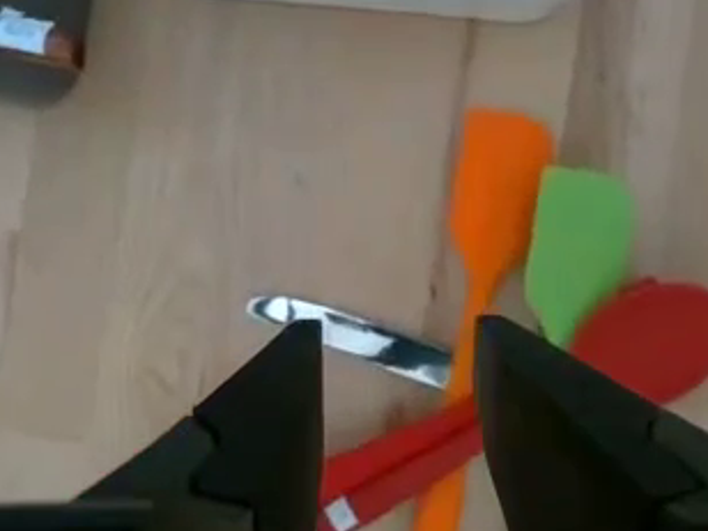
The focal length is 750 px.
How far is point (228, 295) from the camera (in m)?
0.33
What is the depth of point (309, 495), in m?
0.09
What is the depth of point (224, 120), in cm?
33.1
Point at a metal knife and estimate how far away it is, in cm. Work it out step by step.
Location: (352, 336)
Edges: (253, 299), (449, 372)
Span in the image = √((449 − 253)² + (372 − 299)²) = 209 px
Actual span ≈ 9.0 cm
Distance from the camera = focal length × actual span ÷ span in the image = 750 × 9.0 ÷ 209 = 32.3 cm
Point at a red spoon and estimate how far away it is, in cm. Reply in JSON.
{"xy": [651, 339], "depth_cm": 28.7}
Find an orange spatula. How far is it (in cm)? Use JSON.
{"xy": [488, 228], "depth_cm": 31.1}
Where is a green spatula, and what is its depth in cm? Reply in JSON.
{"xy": [573, 251], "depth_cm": 28.8}
